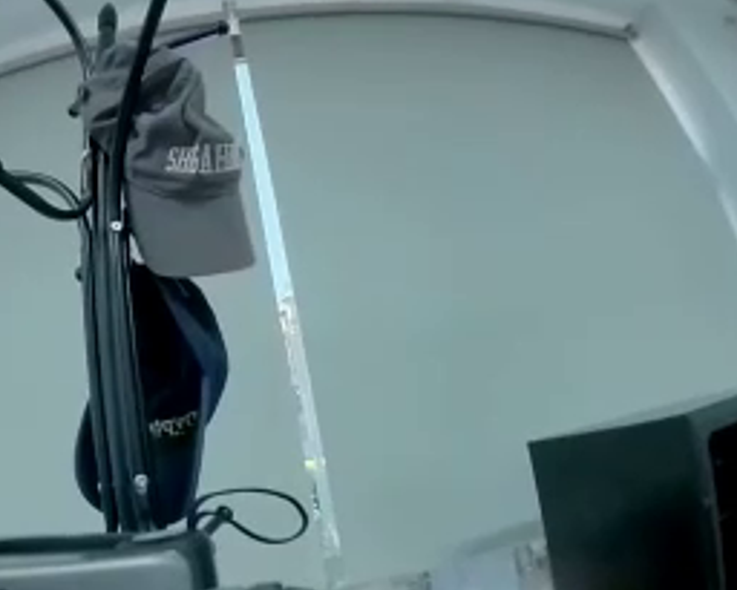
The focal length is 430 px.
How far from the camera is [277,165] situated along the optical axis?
1182 mm

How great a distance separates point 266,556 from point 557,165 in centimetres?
142.2

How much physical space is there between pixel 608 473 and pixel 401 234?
2.528ft

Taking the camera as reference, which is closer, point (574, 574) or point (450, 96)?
point (574, 574)

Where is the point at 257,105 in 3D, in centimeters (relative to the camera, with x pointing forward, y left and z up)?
(125.6, 31.3, 57.5)

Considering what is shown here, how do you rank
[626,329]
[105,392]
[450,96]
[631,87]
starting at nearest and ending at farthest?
[105,392]
[626,329]
[450,96]
[631,87]

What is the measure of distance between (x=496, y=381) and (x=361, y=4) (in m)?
1.36

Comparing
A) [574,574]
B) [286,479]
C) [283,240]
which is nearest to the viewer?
[574,574]

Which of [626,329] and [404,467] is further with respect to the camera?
[626,329]

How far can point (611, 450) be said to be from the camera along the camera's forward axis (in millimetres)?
576

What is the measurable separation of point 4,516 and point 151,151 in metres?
0.94

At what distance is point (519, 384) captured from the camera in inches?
42.87

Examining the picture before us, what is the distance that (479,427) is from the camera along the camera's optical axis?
102.3cm

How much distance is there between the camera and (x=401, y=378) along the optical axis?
102.5 centimetres

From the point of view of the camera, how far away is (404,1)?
152.1 cm

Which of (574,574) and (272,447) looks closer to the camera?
(574,574)

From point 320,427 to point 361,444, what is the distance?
101mm

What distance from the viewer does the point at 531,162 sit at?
4.536 ft

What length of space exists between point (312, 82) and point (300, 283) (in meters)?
0.69

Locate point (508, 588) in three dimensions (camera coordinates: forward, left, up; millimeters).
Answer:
(981, -398, -751)

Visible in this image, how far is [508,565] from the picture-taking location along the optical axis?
1.00m

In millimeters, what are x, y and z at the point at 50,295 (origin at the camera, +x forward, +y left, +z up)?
(914, 780, 28)

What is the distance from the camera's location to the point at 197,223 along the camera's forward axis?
390mm
